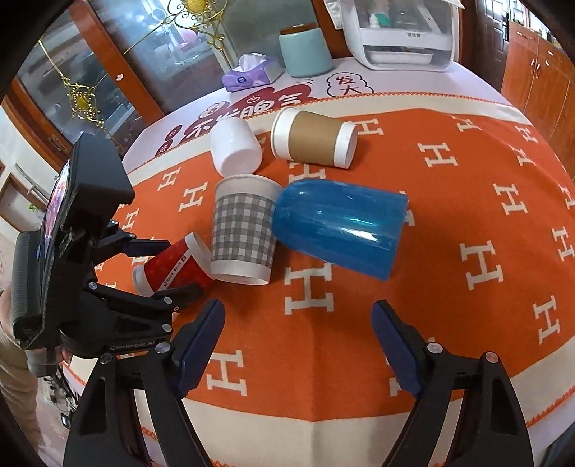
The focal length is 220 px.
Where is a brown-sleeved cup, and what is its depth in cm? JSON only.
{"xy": [306, 137], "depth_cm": 22.4}
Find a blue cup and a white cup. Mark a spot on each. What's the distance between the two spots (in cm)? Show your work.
Blue cup: at (348, 226), depth ≈ 16.4 cm
White cup: at (234, 146), depth ≈ 25.7 cm
Offset in the image plane ≈ 16.5 cm
Depth offset = 25.7 - 16.4 = 9.3 cm
Distance = sqrt(offset in the image plane^2 + depth offset^2) = sqrt(16.5^2 + 9.3^2) = 18.9 cm
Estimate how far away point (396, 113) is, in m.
0.288
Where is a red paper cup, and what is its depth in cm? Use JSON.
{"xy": [182, 265], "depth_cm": 19.5}
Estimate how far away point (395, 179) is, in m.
0.234
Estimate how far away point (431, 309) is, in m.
0.167
